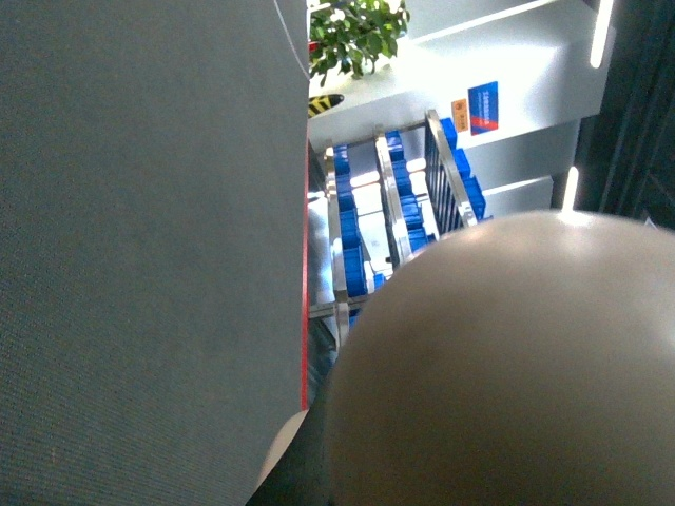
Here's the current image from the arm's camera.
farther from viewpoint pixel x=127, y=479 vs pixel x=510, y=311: pixel x=127, y=479
